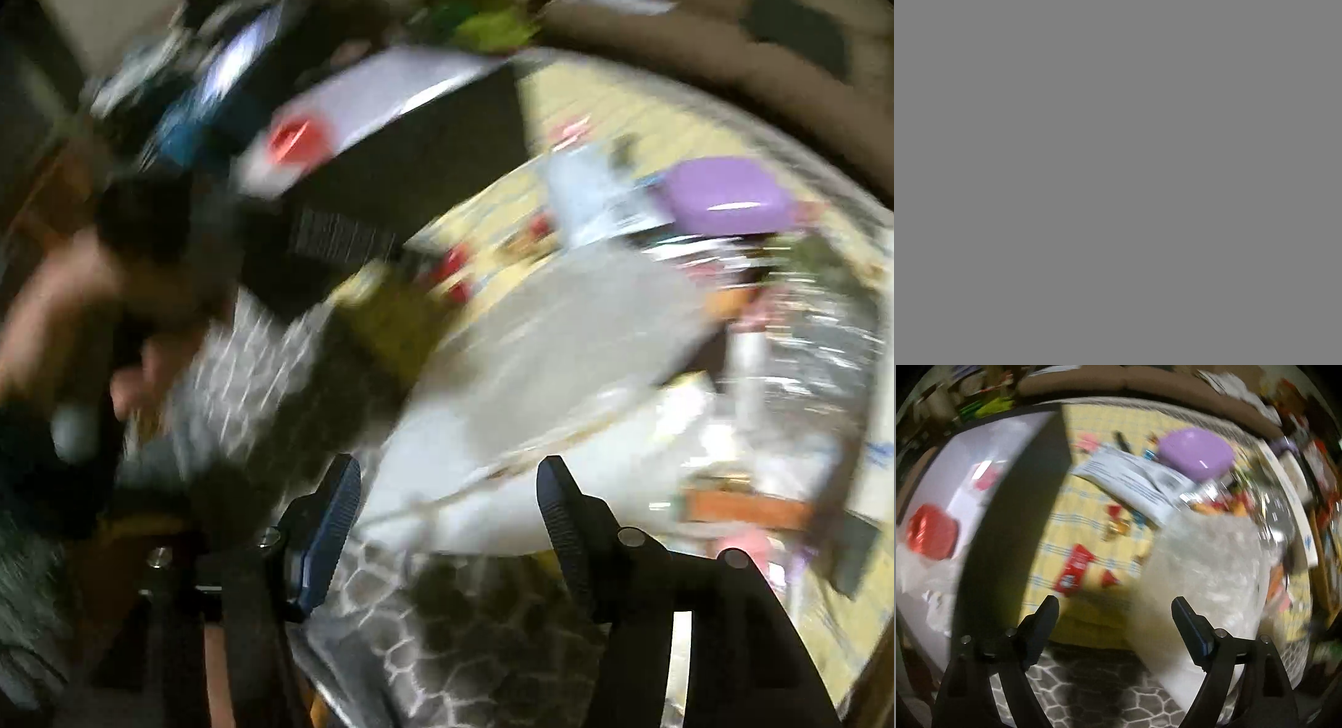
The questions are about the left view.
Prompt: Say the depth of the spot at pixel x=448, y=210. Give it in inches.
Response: 14

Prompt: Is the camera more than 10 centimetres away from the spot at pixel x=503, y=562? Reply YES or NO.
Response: YES

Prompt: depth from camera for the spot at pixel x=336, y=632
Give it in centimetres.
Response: 21

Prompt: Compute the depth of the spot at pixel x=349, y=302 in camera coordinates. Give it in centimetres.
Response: 33

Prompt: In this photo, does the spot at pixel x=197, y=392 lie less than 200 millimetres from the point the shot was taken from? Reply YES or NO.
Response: NO

